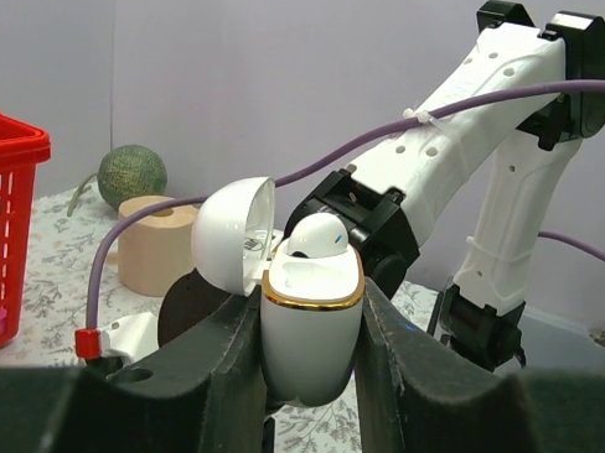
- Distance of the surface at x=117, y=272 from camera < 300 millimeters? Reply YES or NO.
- NO
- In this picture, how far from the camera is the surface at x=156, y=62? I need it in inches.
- 37.0 inches
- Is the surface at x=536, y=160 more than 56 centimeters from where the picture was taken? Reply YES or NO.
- NO
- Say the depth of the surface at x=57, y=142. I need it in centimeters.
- 91.5 centimeters
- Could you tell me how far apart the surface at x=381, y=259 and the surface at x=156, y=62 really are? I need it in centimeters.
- 79.4 centimeters
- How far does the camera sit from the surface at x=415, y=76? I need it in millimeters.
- 770 millimeters
